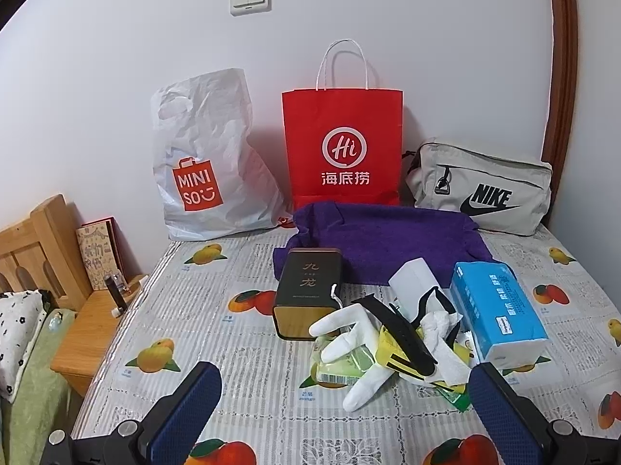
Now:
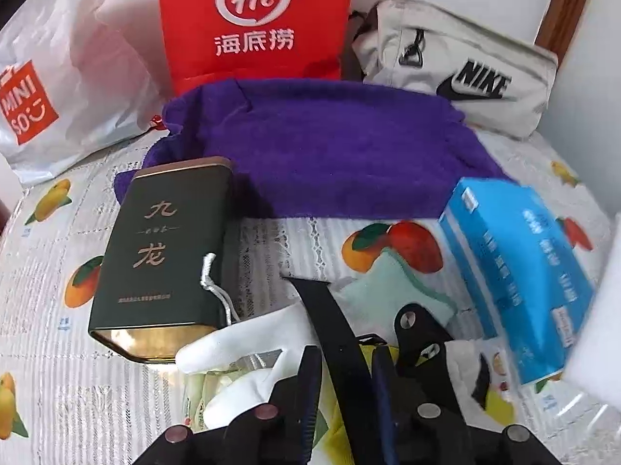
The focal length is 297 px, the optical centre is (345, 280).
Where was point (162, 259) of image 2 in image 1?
[314, 284]
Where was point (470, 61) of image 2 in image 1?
[481, 185]
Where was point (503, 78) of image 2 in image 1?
[505, 193]
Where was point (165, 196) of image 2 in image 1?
[312, 261]
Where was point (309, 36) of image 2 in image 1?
[378, 177]
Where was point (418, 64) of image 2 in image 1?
[447, 192]
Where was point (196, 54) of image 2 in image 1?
[309, 181]
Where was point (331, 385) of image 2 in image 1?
[382, 330]
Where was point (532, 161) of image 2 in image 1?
[532, 249]
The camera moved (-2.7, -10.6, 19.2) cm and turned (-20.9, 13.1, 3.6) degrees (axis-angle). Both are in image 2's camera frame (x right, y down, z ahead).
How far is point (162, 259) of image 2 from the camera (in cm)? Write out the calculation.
In image 1: (314, 284)
Lens distortion: too large to triangulate
Depth ≈ 13.0 cm
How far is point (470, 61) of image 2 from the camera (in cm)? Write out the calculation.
In image 1: (481, 185)
Lens distortion: too large to triangulate
Depth ≈ 30.1 cm
